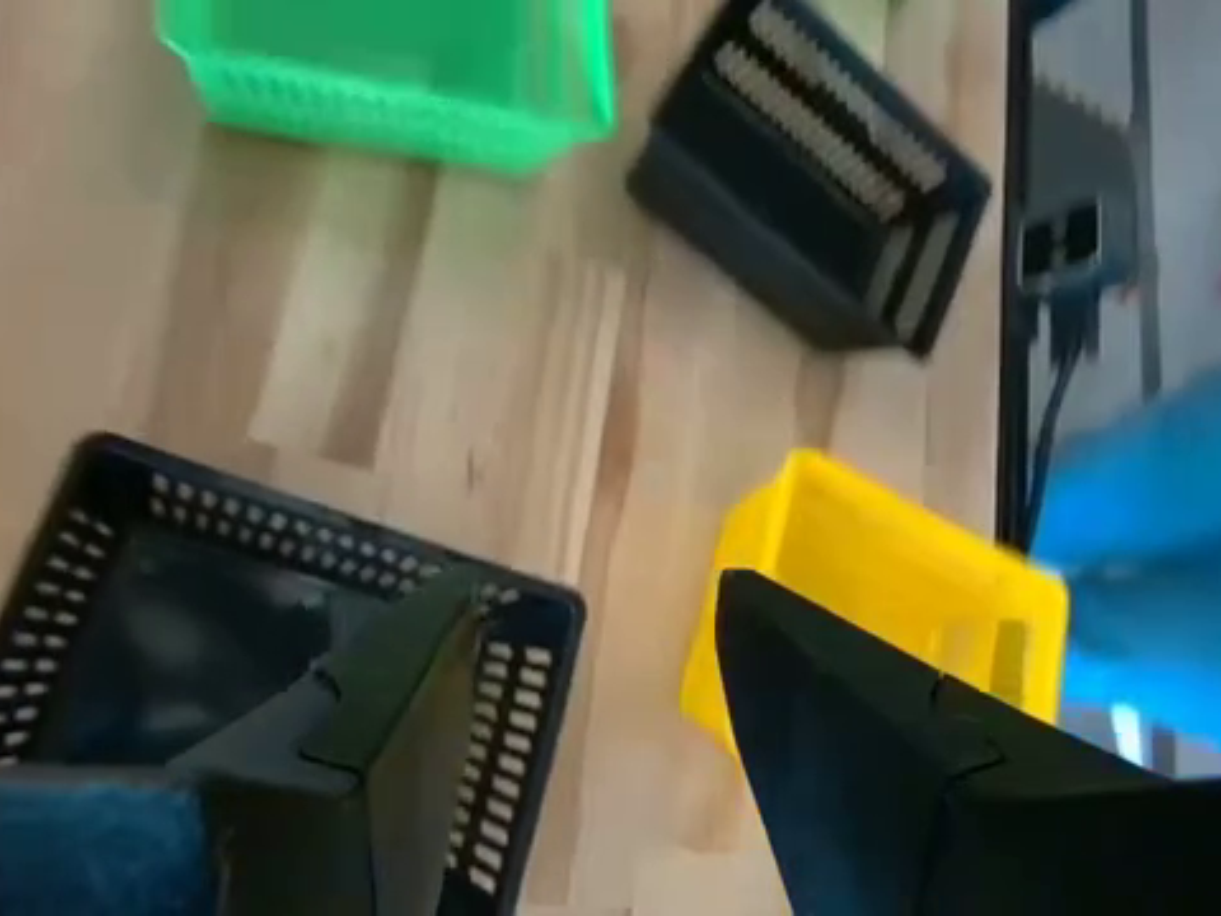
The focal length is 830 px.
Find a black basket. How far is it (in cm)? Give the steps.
Location: (800, 174)
Opposite edges: (742, 283), (897, 91)
Span in the image = sqrt((897 - 742)^2 + (283 - 91)^2) = 247 px
Physical span ≈ 11.2 cm
Depth = focal length * physical span / span in the image = 830 * 11.2 / 247 = 37.6 cm
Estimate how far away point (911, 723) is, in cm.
6.6
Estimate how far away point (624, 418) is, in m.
0.35
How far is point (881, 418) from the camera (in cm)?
40.4
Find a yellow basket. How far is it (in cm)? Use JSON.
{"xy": [947, 596], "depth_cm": 35.2}
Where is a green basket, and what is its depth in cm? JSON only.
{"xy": [365, 52], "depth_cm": 32.5}
